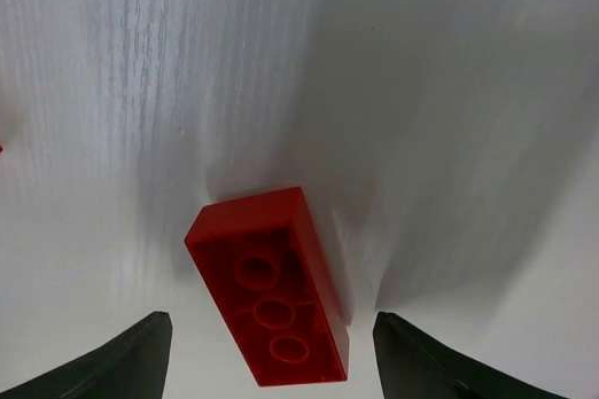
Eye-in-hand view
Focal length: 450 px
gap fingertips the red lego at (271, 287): 22 millimetres
